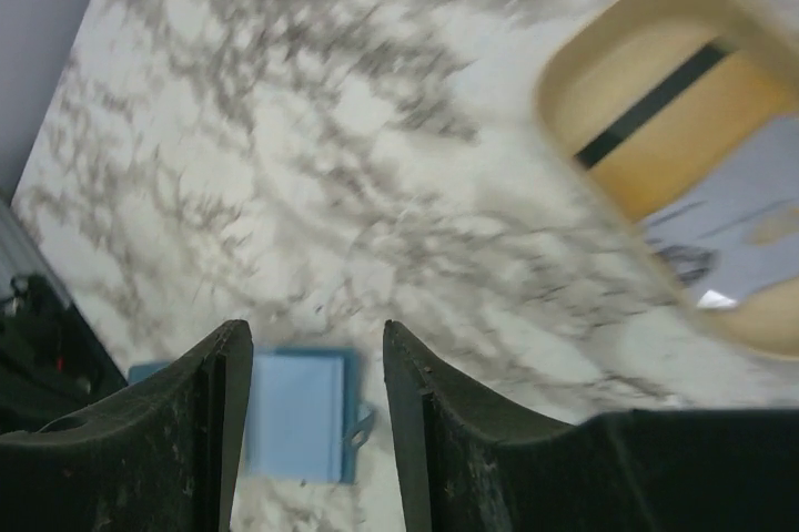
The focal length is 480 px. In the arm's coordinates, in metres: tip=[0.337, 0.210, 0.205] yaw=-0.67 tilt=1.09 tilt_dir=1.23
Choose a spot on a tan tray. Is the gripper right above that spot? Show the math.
Tan tray: pixel (674, 77)
Where the gripper would land: (485, 328)
Error right in the image ~ 0.112 m
Error up in the image ~ 0.133 m
Image right, in the arm's axes = (cos(yaw), sin(yaw)) = (cos(-0.67), sin(-0.67)) = (0.784, -0.621)
Image up, in the arm's axes = (-sin(yaw), cos(yaw)) = (0.621, 0.784)
Move = error right * image right + error up * image up = 0.112 * (0.784, -0.621) + 0.133 * (0.621, 0.784) = (0.170, 0.035) m
Target = tip + move = (0.337, 0.210) + (0.170, 0.035) = (0.507, 0.245) m
Distance to move = sqrt(0.170**2 + 0.035**2) = 0.174 m
Lined up (within 0.02 m)? 0.174 >= 0.02, so no
